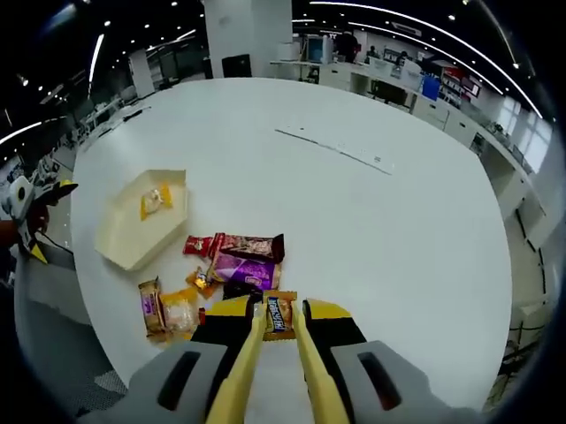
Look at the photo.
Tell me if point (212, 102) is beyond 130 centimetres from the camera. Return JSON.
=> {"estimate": false}
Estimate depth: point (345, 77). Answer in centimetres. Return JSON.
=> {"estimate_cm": 159.9}
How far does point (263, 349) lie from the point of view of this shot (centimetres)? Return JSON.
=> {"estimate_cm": 16.3}
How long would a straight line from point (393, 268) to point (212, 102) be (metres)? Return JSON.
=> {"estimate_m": 0.839}
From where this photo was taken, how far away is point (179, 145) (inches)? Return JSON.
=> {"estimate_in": 16.8}
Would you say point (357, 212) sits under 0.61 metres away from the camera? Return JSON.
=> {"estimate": true}
